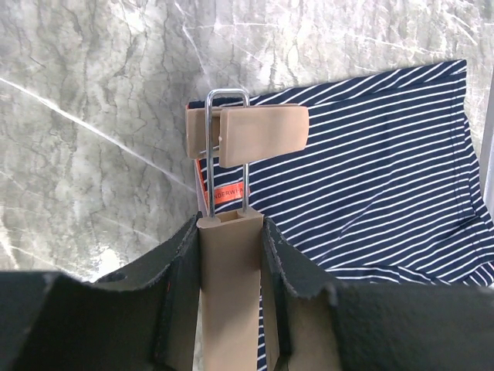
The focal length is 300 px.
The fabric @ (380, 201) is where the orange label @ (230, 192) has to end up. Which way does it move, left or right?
Right.
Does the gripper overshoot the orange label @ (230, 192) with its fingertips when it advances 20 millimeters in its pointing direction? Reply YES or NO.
NO.
